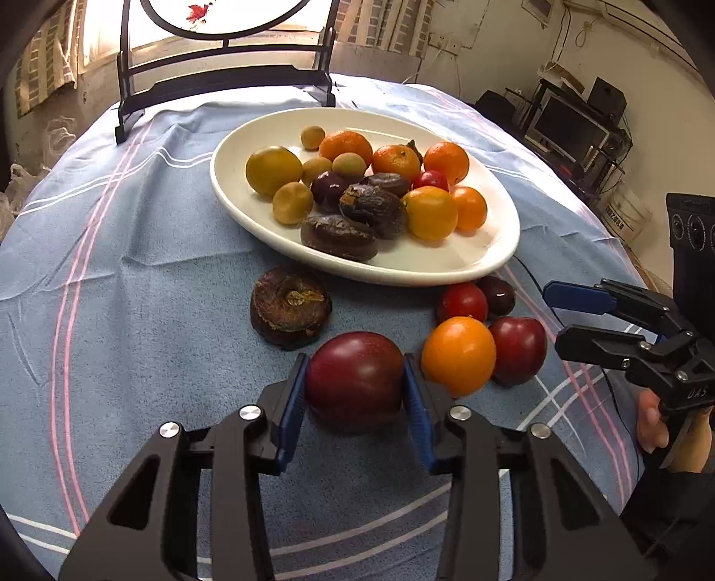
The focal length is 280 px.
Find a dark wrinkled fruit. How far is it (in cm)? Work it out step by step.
Position in the image: (291, 305)
Opposite edges: (273, 344), (304, 270)
Apparent size = sqrt((304 - 273)**2 + (344 - 270)**2) = 80 px
Real size ~ 3.9 cm
Distance from the camera = focal length * real size / apparent size = 280 * 3.9 / 80 = 13.7 cm
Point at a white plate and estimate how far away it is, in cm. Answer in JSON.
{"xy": [405, 261], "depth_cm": 17.4}
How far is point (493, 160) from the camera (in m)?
0.37
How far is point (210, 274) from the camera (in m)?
0.14
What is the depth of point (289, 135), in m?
0.24
